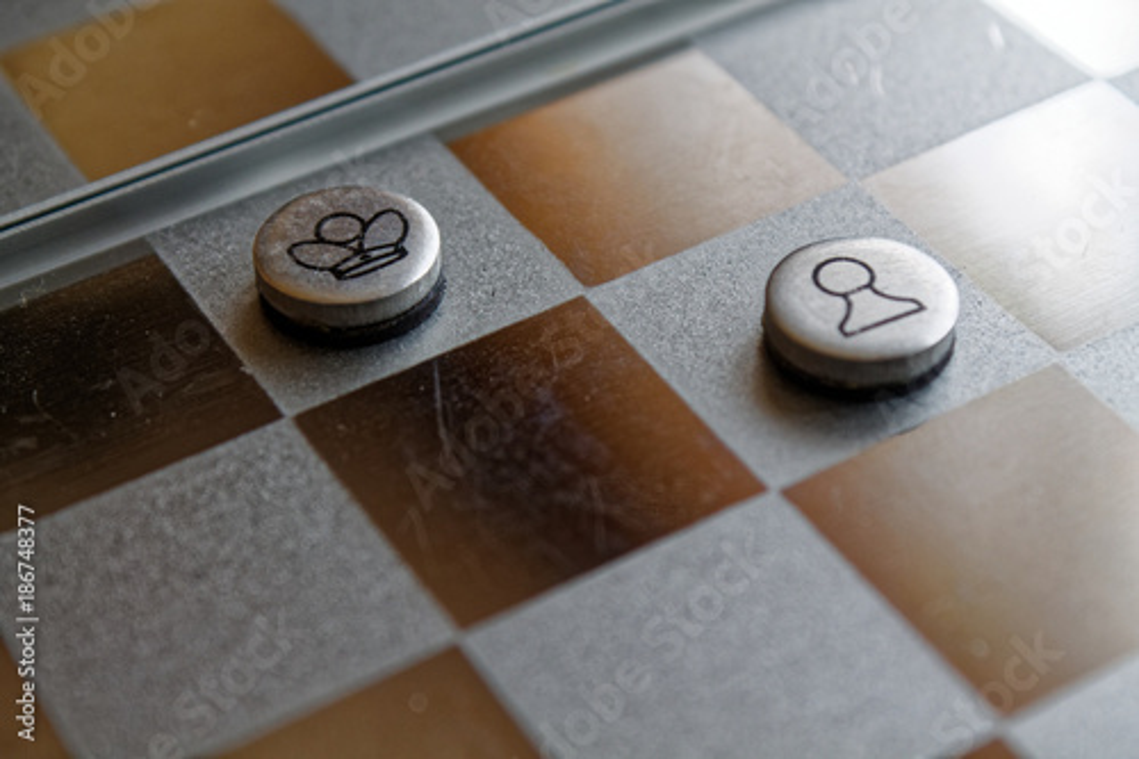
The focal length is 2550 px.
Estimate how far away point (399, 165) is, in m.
0.183
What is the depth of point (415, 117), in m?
0.187
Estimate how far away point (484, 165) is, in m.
0.182
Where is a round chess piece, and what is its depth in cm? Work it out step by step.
Location: (862, 315)
Opposite edges: (764, 311), (955, 320)
Size in the image = sqrt((955 - 764)^2 + (320 - 311)^2) = 191 px
True size: about 1.2 cm
Depth = focal length * true size / size in the image = 2550 * 1.2 / 191 = 16.0 cm
